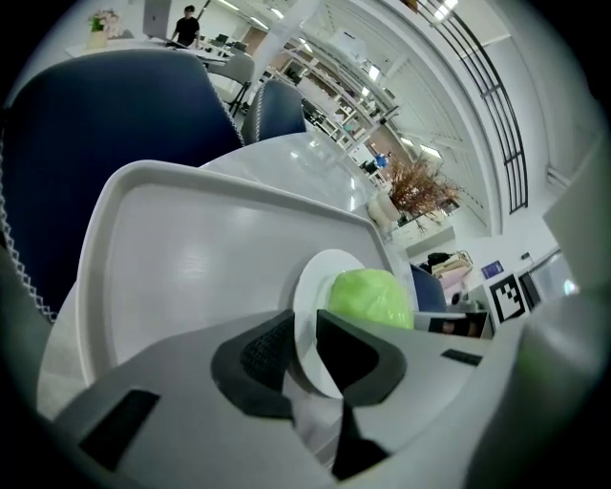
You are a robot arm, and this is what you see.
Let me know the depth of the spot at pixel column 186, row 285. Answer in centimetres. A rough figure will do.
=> 8 cm
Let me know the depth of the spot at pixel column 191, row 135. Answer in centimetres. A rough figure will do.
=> 18 cm
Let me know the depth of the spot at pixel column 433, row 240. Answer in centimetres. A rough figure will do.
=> 292 cm
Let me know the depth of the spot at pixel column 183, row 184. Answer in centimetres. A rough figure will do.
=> 10 cm
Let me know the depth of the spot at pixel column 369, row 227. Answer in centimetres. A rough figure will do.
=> 31 cm
